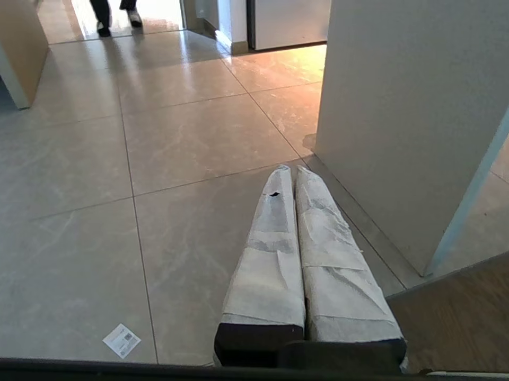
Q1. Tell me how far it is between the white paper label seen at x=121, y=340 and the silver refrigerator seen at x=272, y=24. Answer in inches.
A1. 77.4

